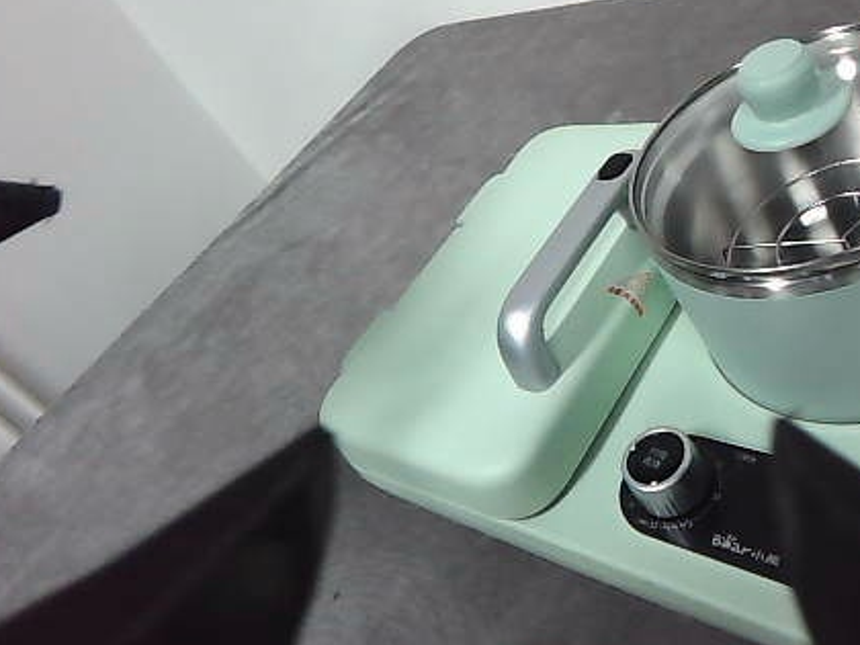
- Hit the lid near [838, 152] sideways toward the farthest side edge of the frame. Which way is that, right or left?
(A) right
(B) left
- (B) left
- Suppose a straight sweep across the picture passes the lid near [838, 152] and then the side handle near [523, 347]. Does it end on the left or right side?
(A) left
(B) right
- (A) left
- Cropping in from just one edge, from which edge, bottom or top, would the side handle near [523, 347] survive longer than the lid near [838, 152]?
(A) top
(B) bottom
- (A) top
